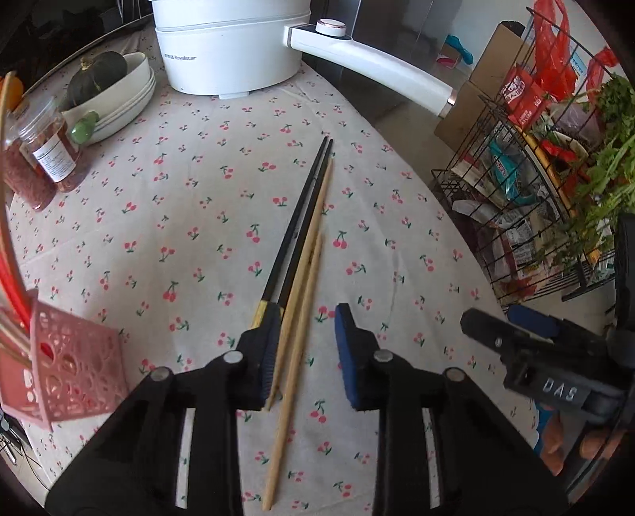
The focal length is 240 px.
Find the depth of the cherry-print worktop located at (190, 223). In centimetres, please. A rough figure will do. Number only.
20
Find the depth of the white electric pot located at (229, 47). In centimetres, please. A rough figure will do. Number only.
20
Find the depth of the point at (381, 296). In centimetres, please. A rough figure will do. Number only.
19
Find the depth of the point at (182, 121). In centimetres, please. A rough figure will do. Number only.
25
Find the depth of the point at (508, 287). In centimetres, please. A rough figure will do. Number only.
28
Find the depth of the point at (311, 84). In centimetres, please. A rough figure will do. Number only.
31
